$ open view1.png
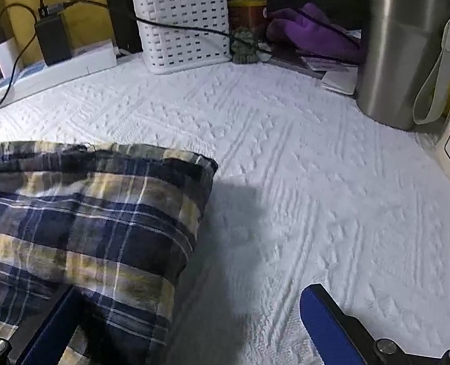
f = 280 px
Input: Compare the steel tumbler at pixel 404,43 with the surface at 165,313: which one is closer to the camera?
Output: The surface at 165,313 is the nearer one.
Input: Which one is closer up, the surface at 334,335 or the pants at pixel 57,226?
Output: The surface at 334,335 is closer to the camera.
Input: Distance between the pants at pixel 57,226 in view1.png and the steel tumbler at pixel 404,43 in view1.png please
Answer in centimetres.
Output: It comes to 26.2 centimeters.
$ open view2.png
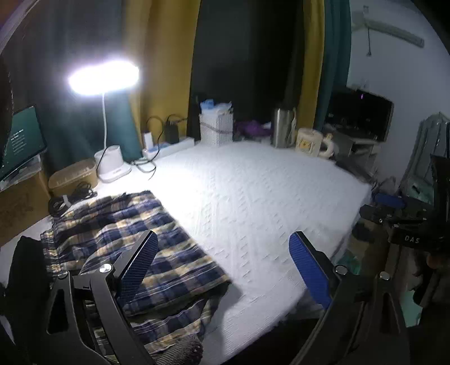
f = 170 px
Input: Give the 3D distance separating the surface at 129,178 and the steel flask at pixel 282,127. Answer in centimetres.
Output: That's roughly 53.3 centimeters.
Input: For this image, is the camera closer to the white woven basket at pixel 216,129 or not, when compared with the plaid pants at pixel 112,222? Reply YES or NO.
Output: NO.
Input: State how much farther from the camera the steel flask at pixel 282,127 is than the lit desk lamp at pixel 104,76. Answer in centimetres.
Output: About 32.5 centimeters.
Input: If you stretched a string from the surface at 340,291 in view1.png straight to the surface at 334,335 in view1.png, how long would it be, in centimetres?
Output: About 5.3 centimeters apart.
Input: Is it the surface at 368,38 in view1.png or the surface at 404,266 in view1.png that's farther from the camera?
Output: The surface at 368,38 in view1.png is farther.
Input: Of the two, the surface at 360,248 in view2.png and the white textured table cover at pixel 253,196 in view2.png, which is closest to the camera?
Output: The white textured table cover at pixel 253,196 in view2.png, by the look of it.
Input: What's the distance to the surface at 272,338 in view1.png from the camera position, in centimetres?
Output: Its depth is about 11.3 centimeters.
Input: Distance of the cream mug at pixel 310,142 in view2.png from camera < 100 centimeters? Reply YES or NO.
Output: YES.
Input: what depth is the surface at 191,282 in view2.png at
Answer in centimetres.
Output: 19.6 centimeters, roughly.
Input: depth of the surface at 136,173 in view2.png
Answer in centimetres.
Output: 46.7 centimeters or so.
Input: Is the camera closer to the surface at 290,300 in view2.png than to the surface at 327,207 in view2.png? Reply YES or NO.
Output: YES.
